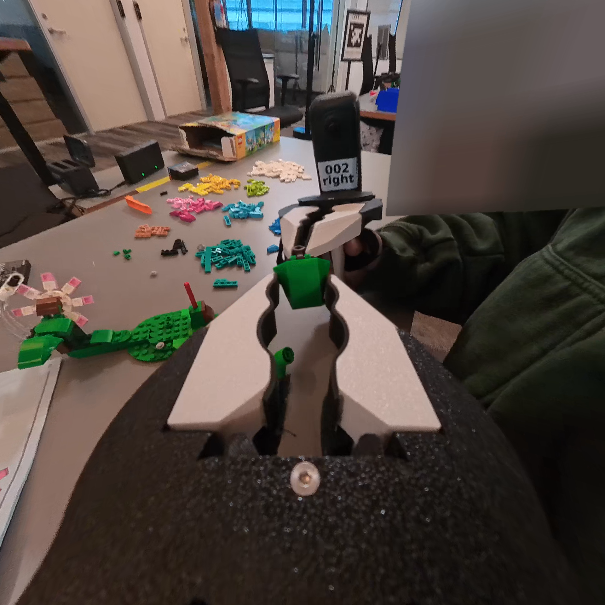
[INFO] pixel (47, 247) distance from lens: 38.4 cm
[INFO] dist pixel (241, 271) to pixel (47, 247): 30.2 cm
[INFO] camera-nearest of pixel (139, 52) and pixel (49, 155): pixel (49, 155)
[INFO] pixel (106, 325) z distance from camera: 28.7 cm
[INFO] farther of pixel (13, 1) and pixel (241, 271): pixel (13, 1)
